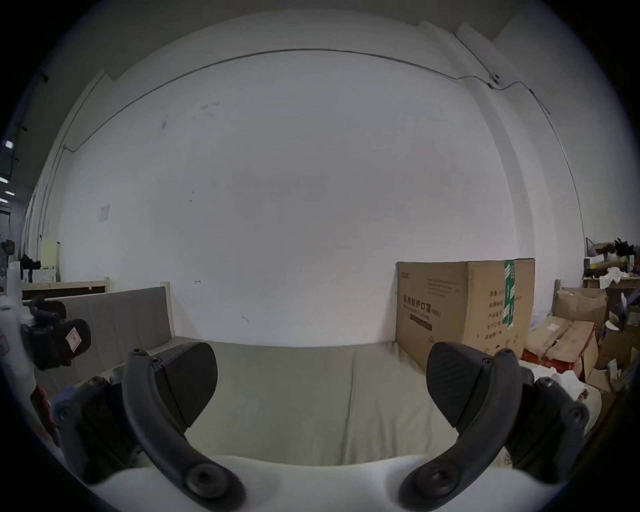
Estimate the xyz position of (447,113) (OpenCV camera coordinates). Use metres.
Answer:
(1.216, -1.361, 1.178)

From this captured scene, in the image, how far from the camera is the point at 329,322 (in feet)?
3.519

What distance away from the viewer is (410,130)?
45.29 inches

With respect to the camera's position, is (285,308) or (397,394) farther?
(285,308)

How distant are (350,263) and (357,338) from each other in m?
0.461

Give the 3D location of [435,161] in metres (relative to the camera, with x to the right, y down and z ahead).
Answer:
(0.876, -0.722, 1.146)

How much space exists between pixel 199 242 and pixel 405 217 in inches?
52.45

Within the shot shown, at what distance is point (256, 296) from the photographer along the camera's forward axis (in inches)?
41.83

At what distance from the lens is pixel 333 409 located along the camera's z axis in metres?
0.501

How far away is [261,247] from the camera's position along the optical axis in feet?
3.534

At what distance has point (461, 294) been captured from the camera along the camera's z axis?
0.521 meters

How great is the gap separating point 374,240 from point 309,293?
1.631 ft

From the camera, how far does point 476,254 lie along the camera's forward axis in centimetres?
113.2

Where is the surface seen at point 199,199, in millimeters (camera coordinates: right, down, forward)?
(-808, -381, 1070)

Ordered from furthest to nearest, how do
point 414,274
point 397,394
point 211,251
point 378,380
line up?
point 211,251 > point 414,274 > point 378,380 > point 397,394

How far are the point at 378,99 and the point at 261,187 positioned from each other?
3.956 ft

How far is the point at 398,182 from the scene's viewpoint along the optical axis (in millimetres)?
1125

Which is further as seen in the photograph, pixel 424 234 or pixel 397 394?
pixel 424 234

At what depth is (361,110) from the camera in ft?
3.754

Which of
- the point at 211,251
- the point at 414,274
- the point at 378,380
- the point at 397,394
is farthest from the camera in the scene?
the point at 211,251

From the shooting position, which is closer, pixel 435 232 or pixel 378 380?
pixel 378 380

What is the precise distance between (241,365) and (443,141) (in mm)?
2083

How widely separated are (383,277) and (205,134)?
1.657m
